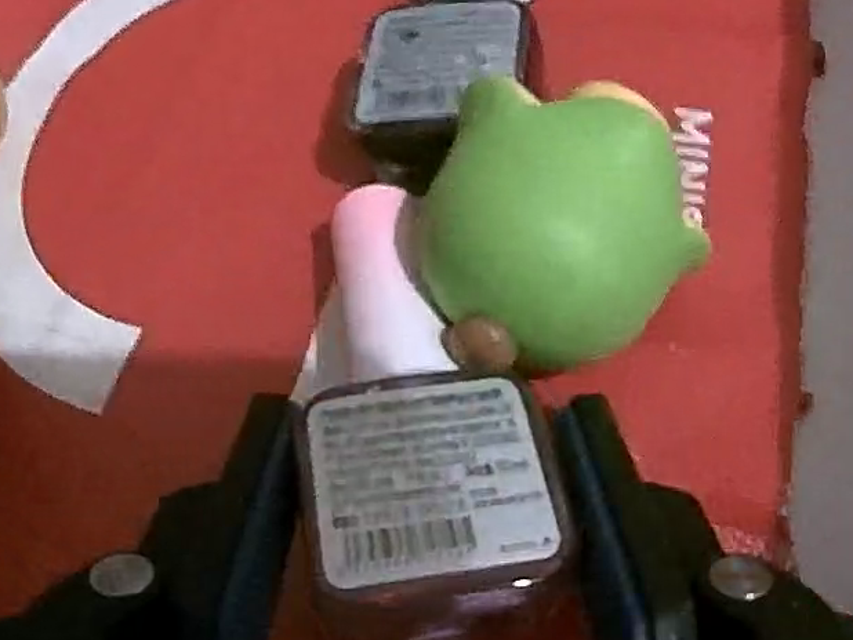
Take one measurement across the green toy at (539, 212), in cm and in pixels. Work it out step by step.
Physical span ≈ 4.1 cm
Endpoints: (439, 173), (688, 271)
Span in pixels = √((688 - 439)² + (271 - 173)²) = 268 px
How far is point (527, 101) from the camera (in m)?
0.13
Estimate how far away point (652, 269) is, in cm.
12.0
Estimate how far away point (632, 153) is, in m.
0.12
